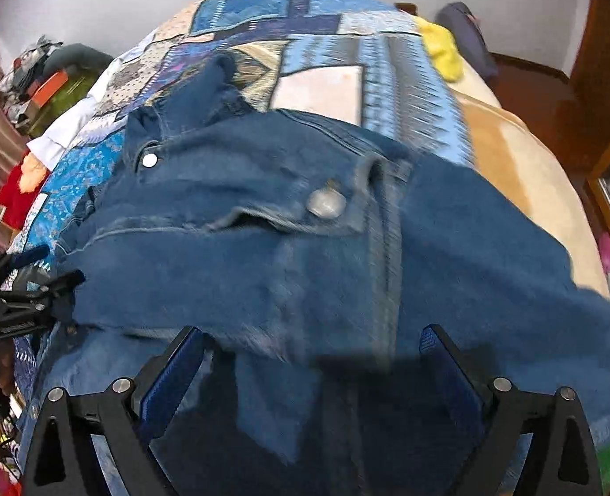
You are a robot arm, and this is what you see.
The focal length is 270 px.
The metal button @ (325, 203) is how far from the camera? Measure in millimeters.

Approximately 131 mm.

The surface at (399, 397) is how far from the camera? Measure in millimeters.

Approximately 102 mm.

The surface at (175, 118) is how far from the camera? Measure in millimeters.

Approximately 263 mm.

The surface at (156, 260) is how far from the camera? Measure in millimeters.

Approximately 182 mm.

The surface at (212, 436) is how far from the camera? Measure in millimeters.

Approximately 96 mm.

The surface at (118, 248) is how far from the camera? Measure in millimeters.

Approximately 205 mm.

